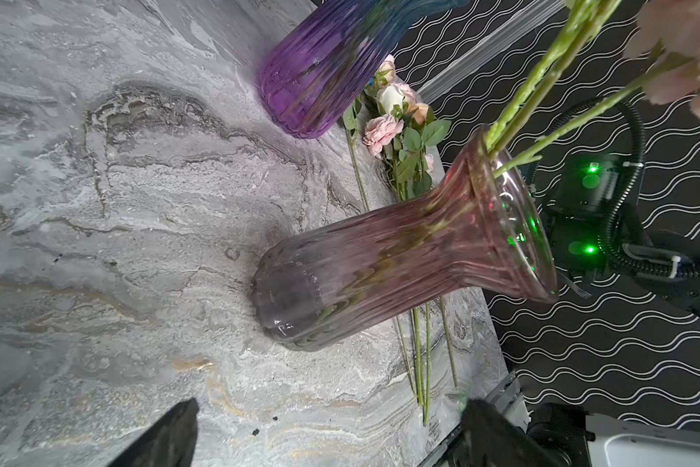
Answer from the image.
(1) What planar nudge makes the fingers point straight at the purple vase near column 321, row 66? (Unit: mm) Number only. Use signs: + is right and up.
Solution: (-15, 108)
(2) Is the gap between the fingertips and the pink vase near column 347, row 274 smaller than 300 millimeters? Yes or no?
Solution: yes
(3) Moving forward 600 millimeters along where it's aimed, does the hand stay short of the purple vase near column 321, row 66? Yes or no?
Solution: no
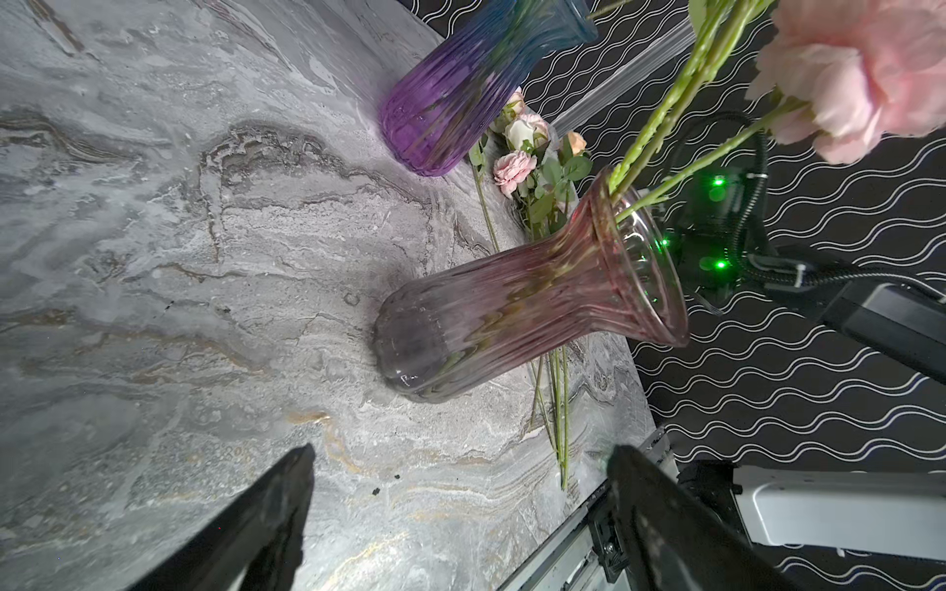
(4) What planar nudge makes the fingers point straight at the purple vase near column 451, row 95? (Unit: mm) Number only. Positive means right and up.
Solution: (-15, 93)
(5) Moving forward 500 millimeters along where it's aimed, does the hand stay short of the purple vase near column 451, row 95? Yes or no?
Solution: no
